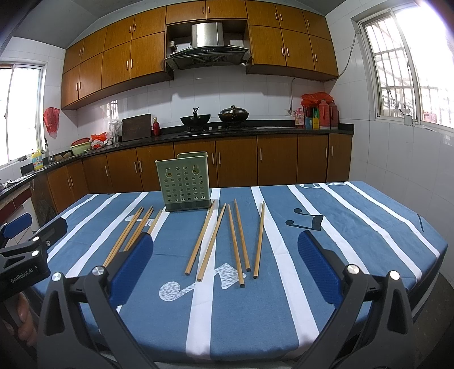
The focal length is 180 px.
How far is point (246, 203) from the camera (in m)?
0.479
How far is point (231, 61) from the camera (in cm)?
163.1
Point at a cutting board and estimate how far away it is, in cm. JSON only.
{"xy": [136, 127], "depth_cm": 186.2}
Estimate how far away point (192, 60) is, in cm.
148.9
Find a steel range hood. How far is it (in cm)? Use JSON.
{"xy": [208, 51], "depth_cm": 132.8}
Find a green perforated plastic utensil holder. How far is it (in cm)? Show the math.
Location: (183, 176)
Edge pixels: (159, 183), (208, 179)
Span in the image = √((208 - 159)² + (183 - 179)²) = 49 px
True span ≈ 12.7 cm
Distance from the camera = focal length × true span / span in the image = 180 × 12.7 / 49 = 46.7 cm
